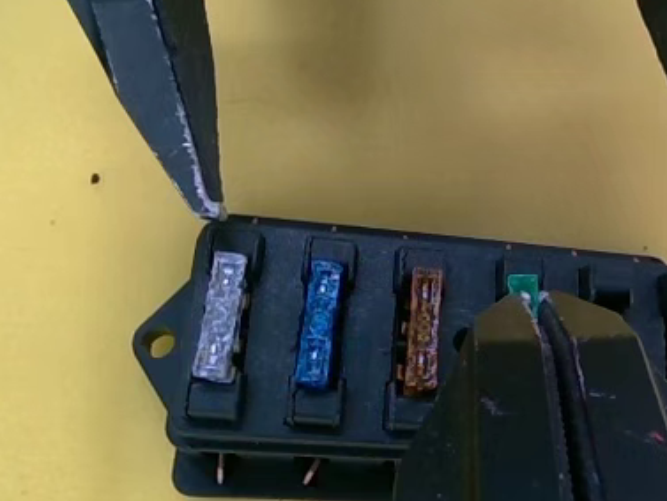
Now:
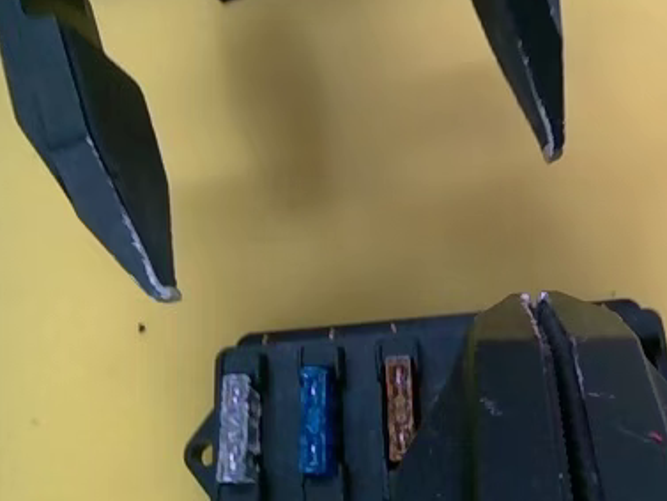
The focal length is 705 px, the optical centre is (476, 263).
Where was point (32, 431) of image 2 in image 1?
out of view
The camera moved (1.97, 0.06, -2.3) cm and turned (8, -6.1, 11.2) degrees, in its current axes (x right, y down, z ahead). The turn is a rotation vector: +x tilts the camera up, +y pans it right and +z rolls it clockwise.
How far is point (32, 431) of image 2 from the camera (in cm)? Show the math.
Same point in image 1: out of view, so can't triangulate
Depth ≈ 15.2 cm
